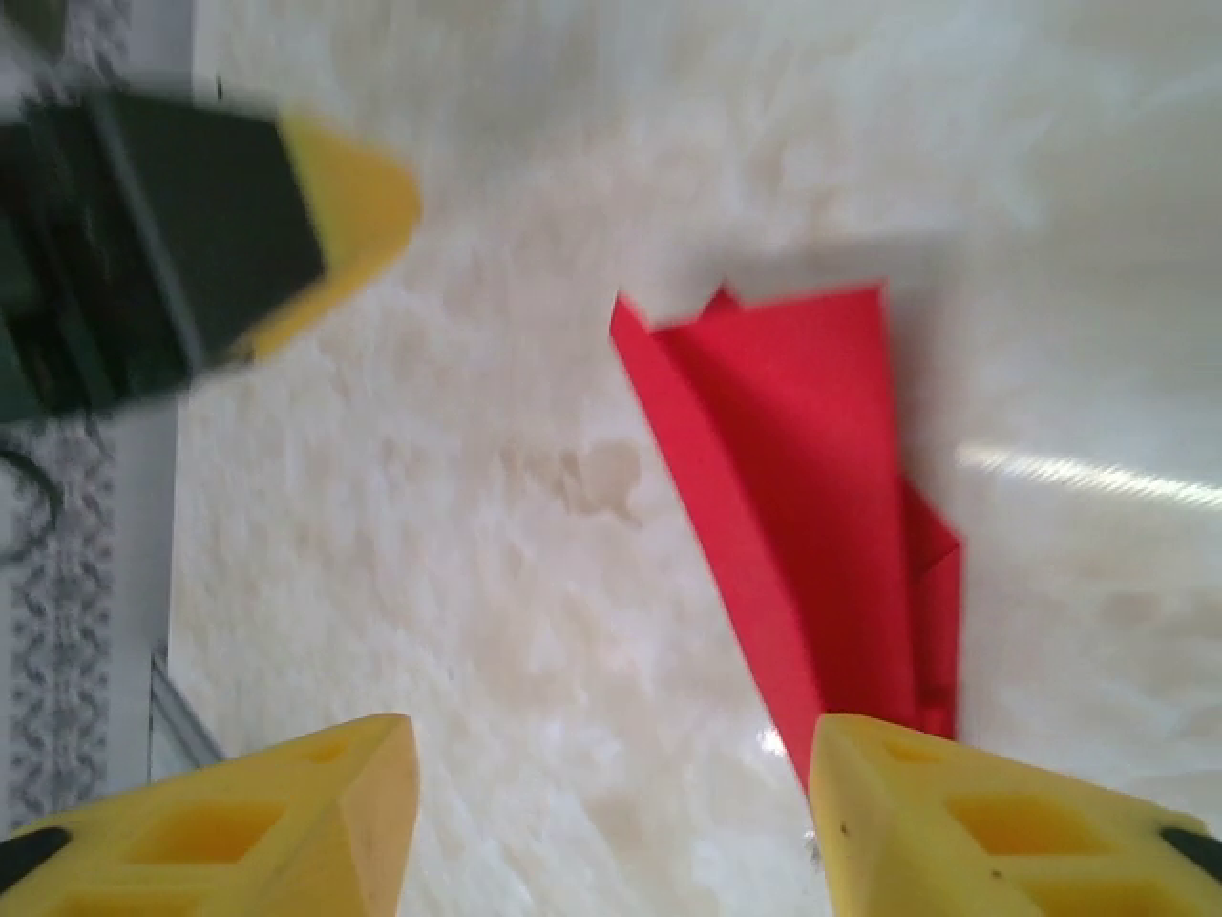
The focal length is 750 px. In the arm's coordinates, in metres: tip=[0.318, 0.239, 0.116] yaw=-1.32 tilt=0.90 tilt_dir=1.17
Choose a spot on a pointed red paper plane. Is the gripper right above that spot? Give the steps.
Pointed red paper plane: at (770, 405)
Where the gripper would land: (949, 638)
Gap right in the picture ≈ -0.035 m
Gap up in the picture ≈ 0.054 m
Picture right, in the arm's axes = (cos(yaw), sin(yaw)) = (cos(-1.32), sin(-1.32)) = (0.248, -0.969)
Picture up, in the arm's axes = (-sin(yaw), cos(yaw)) = (0.969, 0.248)
Move = gap right × picture right + gap up × picture up = -0.035 × (0.248, -0.969) + 0.054 × (0.969, 0.248) = (0.044, 0.047) m
Target = tip + move = (0.318, 0.239) + (0.044, 0.047) = (0.362, 0.286) m
Length of the move = √(0.044² + 0.047²) = 0.064 m
Lined up (within 0.02 m)? 0.064 ≥ 0.02, so no
